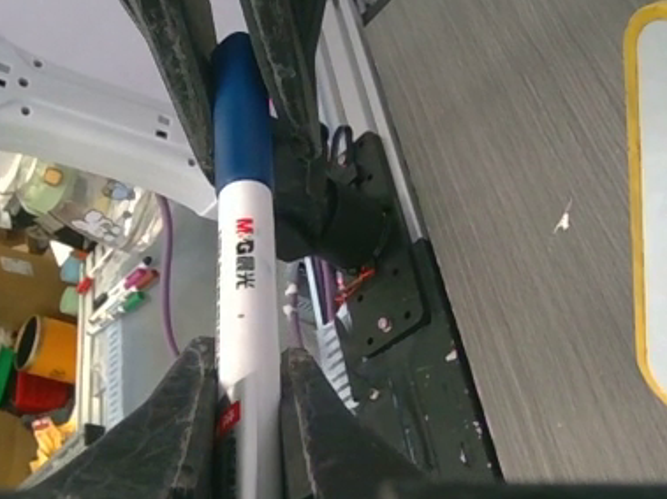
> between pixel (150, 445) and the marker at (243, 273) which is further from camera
the marker at (243, 273)
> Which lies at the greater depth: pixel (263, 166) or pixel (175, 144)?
pixel (175, 144)
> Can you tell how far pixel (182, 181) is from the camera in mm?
507 mm
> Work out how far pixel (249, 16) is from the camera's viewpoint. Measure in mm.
149 mm
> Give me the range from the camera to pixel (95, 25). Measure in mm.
769 mm
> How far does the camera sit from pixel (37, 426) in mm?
2777 mm
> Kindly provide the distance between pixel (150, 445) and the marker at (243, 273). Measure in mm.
41 mm
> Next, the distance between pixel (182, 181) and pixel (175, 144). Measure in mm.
26 mm
